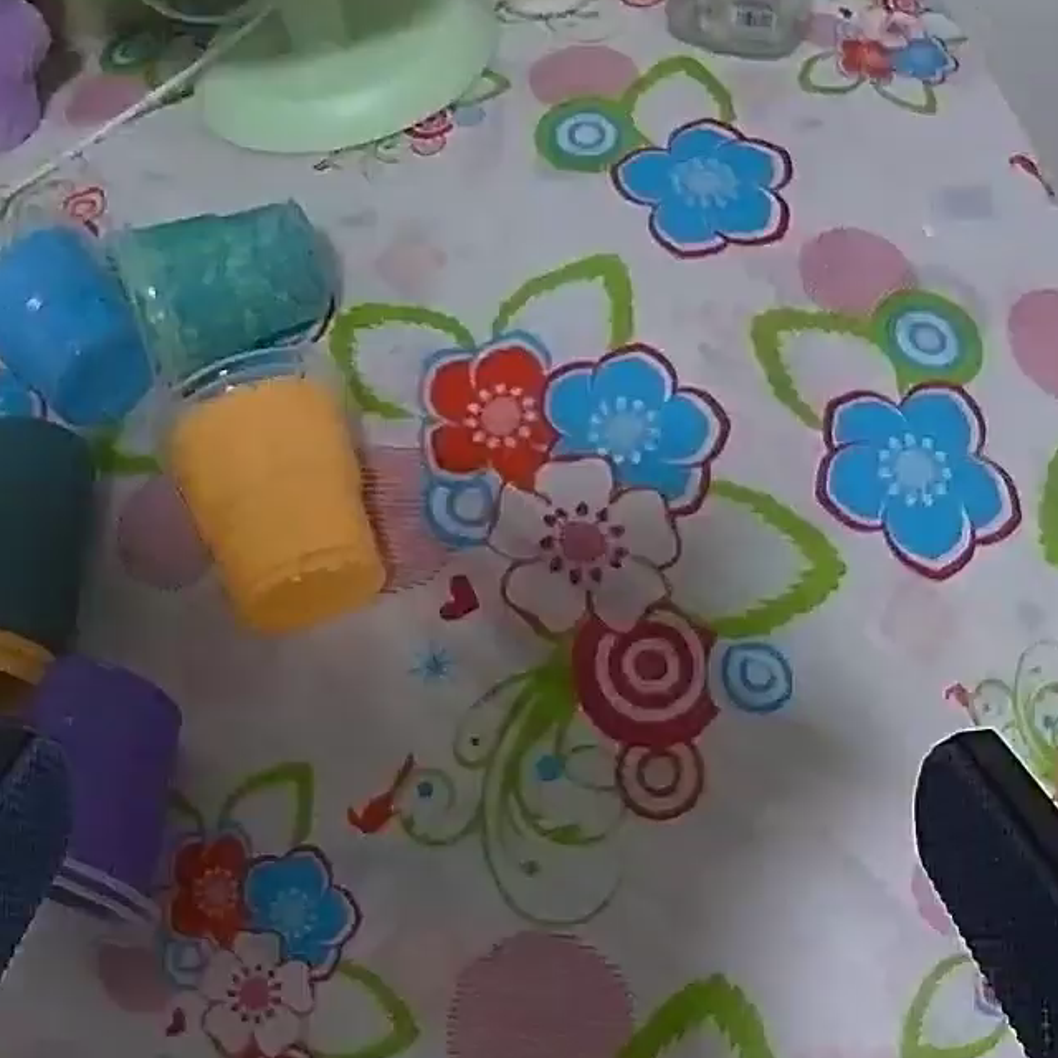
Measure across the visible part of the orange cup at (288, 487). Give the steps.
Real span ≈ 6.0 cm
Opposite edges: (195, 523), (357, 461)
Apparent span = √((357 − 195)² + (523 − 461)²) = 173 px
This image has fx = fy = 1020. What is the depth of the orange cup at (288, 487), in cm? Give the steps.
Depth = focal length × real span ÷ apparent span = 1020 × 6.0 ÷ 173 = 35.4 cm
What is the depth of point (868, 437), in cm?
37.8
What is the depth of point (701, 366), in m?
0.41
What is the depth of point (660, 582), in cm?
35.8
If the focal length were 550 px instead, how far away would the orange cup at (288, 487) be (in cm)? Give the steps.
Depth = focal length × real span ÷ apparent span = 550 × 6.0 ÷ 173 = 19.1 cm
